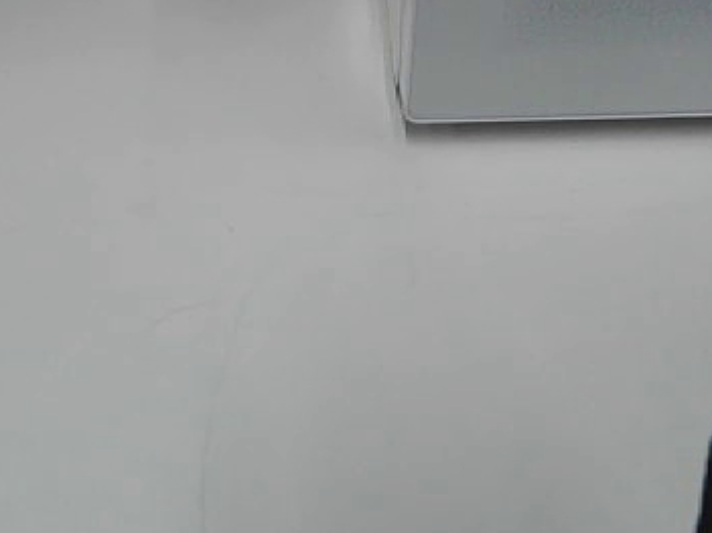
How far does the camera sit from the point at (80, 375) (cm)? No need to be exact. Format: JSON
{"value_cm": 44}
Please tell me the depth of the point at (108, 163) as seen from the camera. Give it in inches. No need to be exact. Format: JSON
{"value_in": 21}
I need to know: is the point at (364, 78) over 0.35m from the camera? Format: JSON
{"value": true}
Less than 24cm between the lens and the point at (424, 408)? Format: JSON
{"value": false}
